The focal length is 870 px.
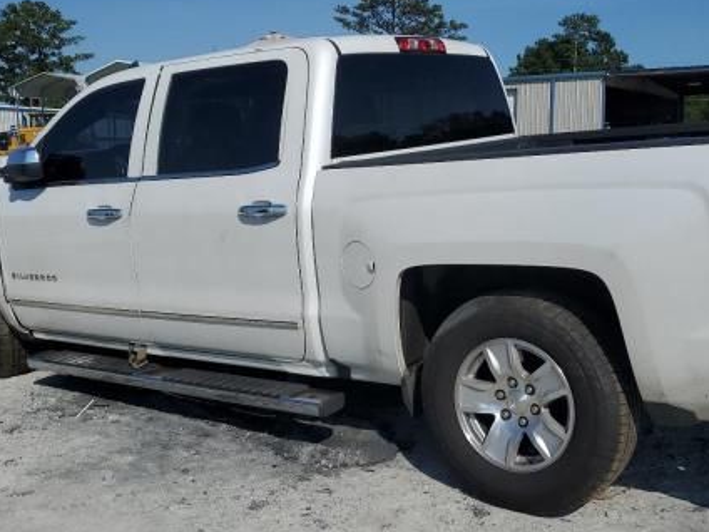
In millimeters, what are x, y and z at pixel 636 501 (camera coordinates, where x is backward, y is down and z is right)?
(-3431, 949, 1136)

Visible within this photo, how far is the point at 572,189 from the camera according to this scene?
299cm

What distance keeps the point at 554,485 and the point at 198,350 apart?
2003 mm

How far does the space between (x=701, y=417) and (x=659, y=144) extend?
0.95m

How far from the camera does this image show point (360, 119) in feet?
13.3

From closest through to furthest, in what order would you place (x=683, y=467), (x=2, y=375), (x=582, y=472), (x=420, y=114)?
1. (x=582, y=472)
2. (x=683, y=467)
3. (x=420, y=114)
4. (x=2, y=375)

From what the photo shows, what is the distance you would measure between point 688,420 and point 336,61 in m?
2.18

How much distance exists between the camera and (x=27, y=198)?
5.08m

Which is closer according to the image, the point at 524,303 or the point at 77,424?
the point at 524,303

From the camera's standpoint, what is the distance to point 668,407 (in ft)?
9.76

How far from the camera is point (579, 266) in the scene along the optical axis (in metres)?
3.00

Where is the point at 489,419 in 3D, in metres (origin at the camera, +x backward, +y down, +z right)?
(-3.46, 0.61, 0.54)

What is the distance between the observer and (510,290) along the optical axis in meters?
3.39

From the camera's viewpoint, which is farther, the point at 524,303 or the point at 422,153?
the point at 422,153

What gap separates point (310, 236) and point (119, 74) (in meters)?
1.68

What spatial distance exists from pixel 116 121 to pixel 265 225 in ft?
4.47

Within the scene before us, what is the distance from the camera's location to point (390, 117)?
4.24 meters

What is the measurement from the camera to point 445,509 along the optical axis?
3.48 metres

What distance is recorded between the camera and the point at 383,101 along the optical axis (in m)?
4.20

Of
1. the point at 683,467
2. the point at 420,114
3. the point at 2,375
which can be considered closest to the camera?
the point at 683,467

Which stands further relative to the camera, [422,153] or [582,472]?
[422,153]

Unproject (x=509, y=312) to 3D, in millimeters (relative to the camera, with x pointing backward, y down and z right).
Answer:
(-3229, 172, 581)

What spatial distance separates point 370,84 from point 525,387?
1.69 m
